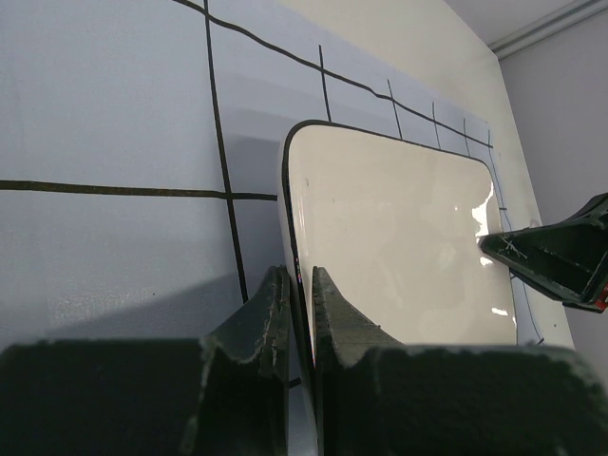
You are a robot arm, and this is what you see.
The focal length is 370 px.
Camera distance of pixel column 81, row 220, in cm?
In this image, the depth of pixel column 81, row 220 is roughly 11.2 centimeters.

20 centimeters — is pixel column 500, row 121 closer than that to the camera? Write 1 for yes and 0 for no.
0

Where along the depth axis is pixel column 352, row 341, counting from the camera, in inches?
The distance between the lens and pixel column 352, row 341 is 3.0 inches.

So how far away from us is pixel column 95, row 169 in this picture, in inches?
From the viewpoint of this photo, pixel column 95, row 169 is 4.7 inches away.

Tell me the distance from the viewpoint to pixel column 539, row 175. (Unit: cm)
The estimated depth of pixel column 539, row 175 from the camera is 65.6 centimeters.

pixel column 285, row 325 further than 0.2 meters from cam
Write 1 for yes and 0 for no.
0

